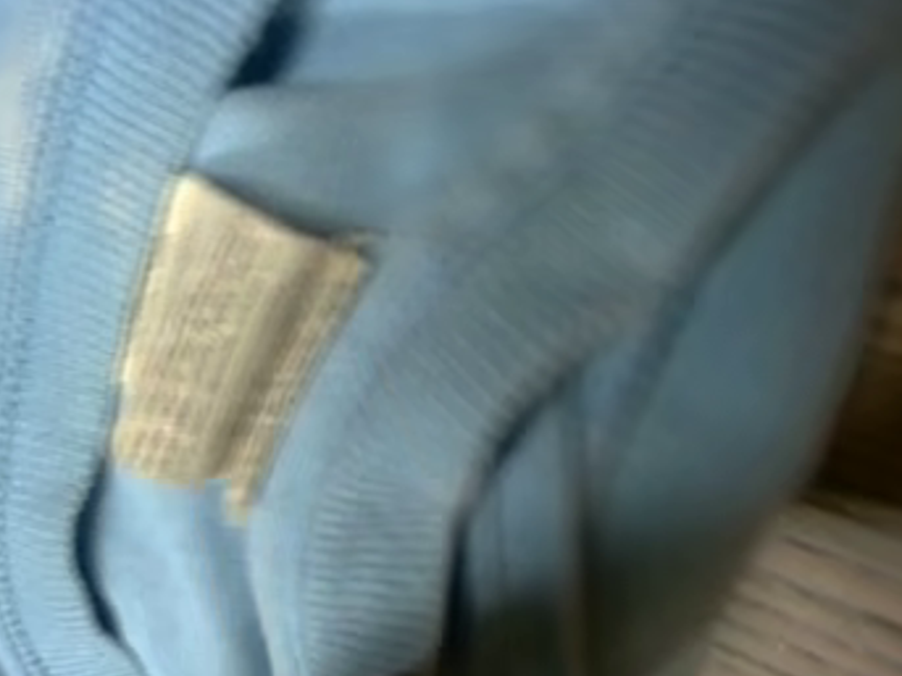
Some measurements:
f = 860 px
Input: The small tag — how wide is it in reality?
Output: 2.3 cm
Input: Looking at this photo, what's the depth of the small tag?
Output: 10.3 cm
